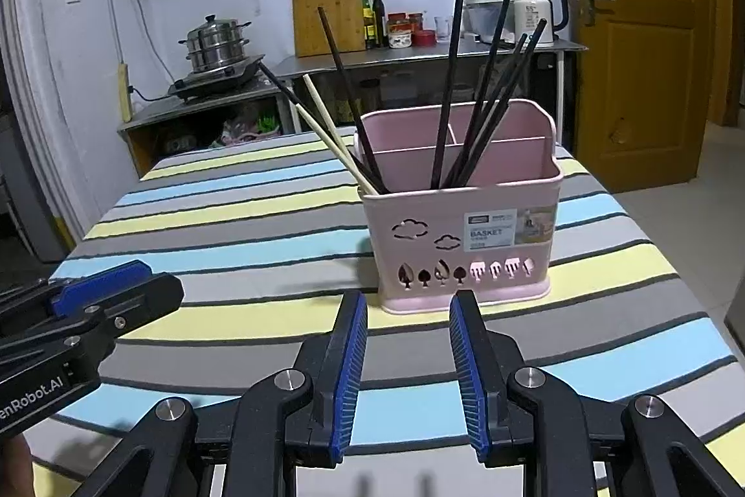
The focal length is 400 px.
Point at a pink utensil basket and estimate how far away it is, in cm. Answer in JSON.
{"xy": [481, 238], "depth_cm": 28.8}
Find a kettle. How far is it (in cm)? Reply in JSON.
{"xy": [531, 6], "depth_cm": 124.3}
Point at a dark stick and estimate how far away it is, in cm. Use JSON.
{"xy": [438, 170], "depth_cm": 28.0}
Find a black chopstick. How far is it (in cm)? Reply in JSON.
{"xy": [474, 159], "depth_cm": 27.9}
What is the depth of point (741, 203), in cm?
152.7
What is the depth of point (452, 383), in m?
0.255
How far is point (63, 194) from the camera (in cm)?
107.6
